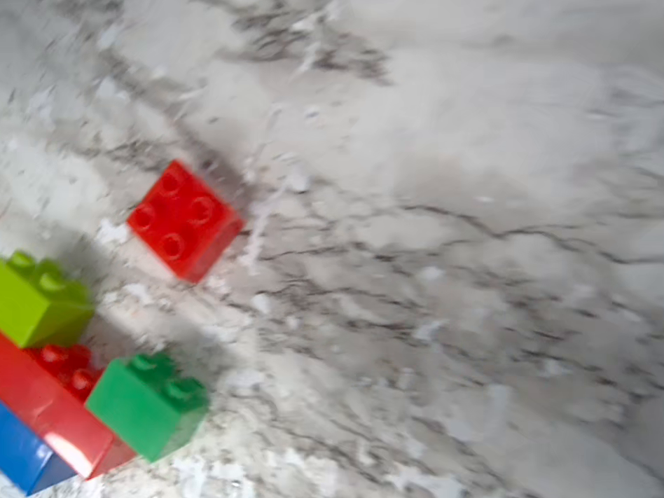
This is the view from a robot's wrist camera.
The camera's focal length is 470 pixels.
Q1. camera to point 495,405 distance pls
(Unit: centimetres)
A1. 17.2 cm

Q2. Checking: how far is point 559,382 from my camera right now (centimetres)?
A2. 17.3 cm

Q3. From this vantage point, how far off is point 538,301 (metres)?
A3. 0.178 m

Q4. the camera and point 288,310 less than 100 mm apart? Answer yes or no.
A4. no

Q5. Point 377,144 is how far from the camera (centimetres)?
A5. 19.2 cm

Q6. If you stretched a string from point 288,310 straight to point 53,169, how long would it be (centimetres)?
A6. 12.3 cm

